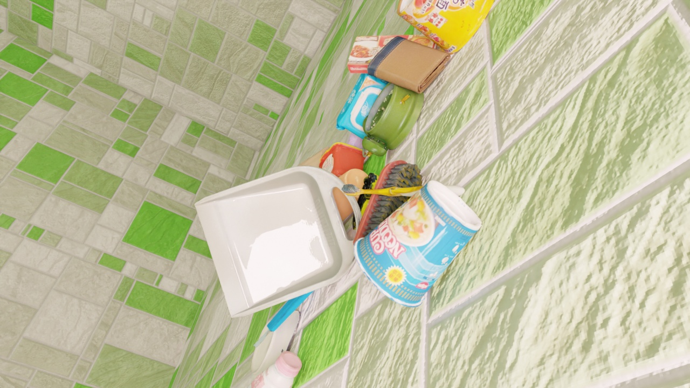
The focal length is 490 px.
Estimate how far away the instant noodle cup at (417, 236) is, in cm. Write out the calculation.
Edge pixels: (373, 284), (469, 206)
Physical size parallel to the image plane ≈ 13.1 cm
Apparent size = √((469 - 373)² + (284 - 206)²) = 124 px
Depth = focal length · physical size / apparent size = 490 · 13.1 / 124 = 51.8 cm
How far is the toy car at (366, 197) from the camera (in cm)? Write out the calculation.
Edge pixels: (373, 172), (360, 209)
Physical size parallel to the image plane ≈ 6.4 cm
Apparent size = √((373 - 360)² + (209 - 172)²) = 39 px
Depth = focal length · physical size / apparent size = 490 · 6.4 / 39 = 80.4 cm
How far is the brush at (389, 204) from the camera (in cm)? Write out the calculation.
Edge pixels: (353, 241), (421, 175)
Physical size parallel to the image plane ≈ 13.1 cm
Apparent size = √((421 - 353)² + (241 - 175)²) = 95 px
Depth = focal length · physical size / apparent size = 490 · 13.1 / 95 = 67.6 cm
